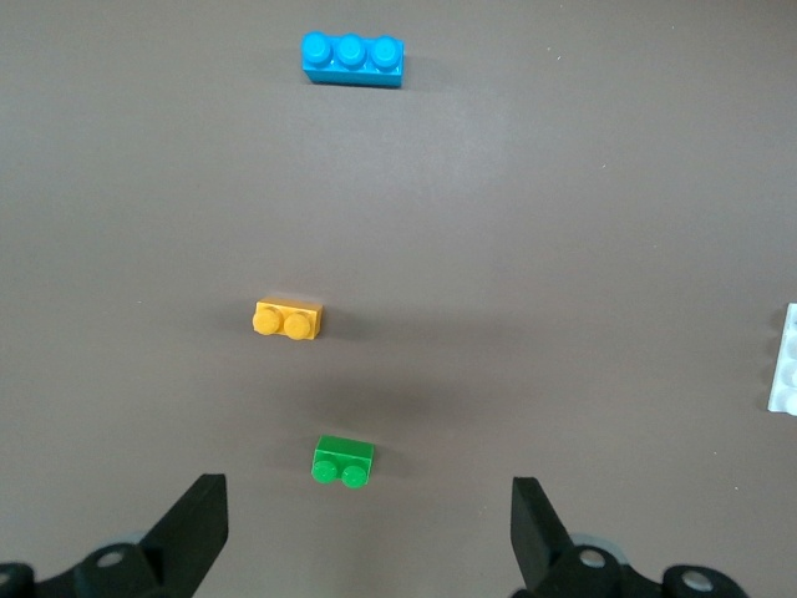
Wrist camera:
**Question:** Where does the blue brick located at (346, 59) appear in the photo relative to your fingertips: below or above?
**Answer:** above

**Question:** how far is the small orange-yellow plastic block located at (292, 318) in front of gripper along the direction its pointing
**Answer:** 321 millimeters

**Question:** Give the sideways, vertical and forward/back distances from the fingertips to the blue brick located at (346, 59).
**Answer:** 41 millimeters left, 261 millimeters up and 297 millimeters forward

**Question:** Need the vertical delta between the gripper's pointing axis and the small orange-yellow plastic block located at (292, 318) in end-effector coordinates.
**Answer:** 20 millimeters up

